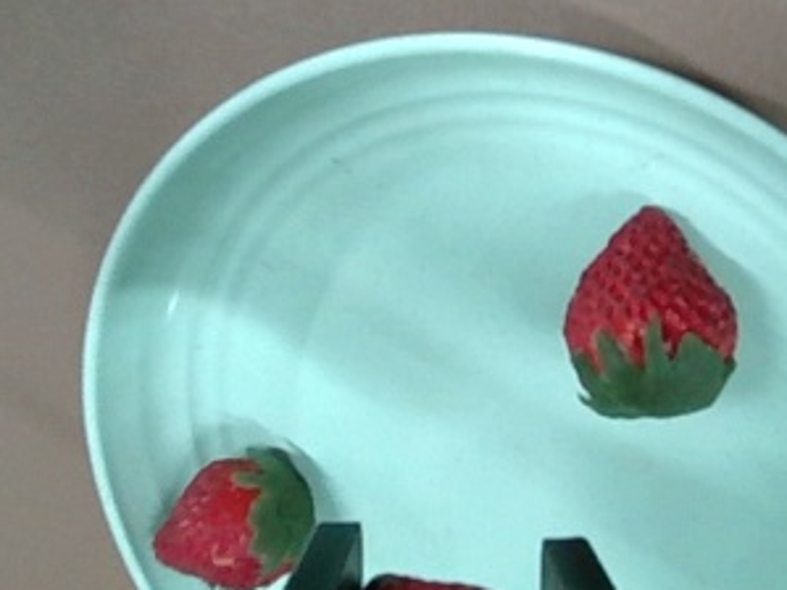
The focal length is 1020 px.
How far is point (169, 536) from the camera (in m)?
0.237
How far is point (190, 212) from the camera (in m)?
0.216
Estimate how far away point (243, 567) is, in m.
0.231
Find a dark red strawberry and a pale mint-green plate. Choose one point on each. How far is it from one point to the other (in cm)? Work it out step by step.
Dark red strawberry: pixel (235, 530), depth ≈ 23.0 cm
Pale mint-green plate: pixel (340, 272), depth ≈ 22.6 cm
Offset across the image ≈ 6.3 cm
Depth offset = 23.0 − 22.6 = 0.4 cm
Total distance = √(offset across the image² + depth offset²) = √(6.3² + 0.4²) = 6.3 cm
